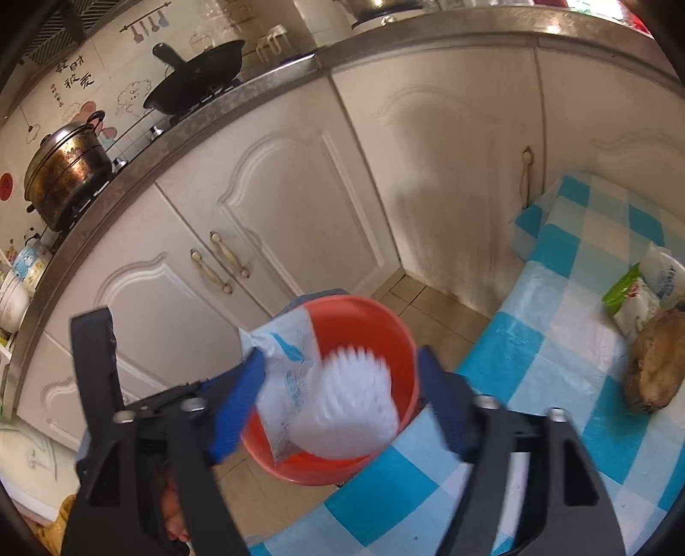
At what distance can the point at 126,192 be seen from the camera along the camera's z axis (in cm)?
30.3

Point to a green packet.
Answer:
[629, 295]

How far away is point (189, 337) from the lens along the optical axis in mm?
509

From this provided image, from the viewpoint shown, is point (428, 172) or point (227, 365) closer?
point (428, 172)

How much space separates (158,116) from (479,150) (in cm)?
95.2

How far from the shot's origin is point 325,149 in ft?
1.722

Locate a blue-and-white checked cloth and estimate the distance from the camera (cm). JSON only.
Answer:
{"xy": [557, 385], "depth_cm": 11.1}

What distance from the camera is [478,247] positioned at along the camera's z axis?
1.687 ft

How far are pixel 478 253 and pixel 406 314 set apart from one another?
0.350 meters

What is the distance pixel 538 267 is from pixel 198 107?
52.4cm

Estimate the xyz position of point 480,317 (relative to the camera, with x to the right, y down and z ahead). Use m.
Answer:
(0.407, 0.101, 0.708)

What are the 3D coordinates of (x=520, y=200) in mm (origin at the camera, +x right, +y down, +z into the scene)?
(289, -136, 348)

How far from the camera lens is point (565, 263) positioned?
0.157 metres

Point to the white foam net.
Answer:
(351,411)

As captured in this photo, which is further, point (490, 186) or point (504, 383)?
point (490, 186)

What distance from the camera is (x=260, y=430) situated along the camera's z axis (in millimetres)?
259

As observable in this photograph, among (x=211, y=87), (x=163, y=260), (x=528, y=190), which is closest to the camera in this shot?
(x=528, y=190)

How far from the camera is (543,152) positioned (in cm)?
25.5

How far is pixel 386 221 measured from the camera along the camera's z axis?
29.08 inches

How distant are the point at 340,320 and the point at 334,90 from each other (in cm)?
48.7
